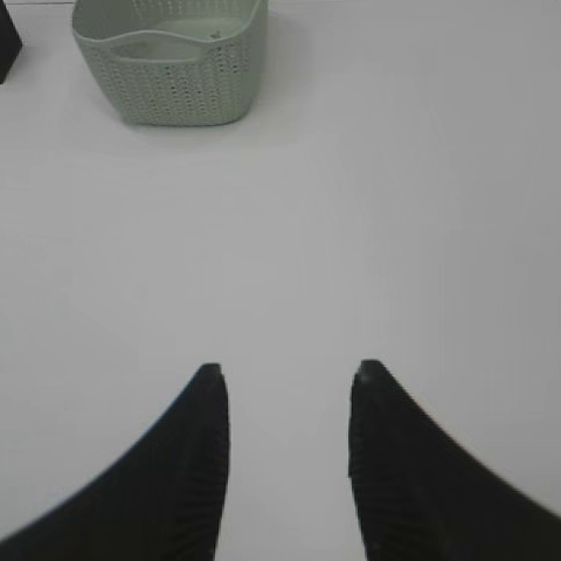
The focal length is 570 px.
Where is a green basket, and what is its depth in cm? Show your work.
Pixel: (173, 76)
Edges: (87, 63), (263, 63)
Span in pixels = 263 - 87 = 176 px
Physical span: about 14.5 cm
Depth = focal length * physical span / span in pixels = 570 * 14.5 / 176 = 47.0 cm
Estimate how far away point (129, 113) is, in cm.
50.6
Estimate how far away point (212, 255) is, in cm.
42.8
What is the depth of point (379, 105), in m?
0.527
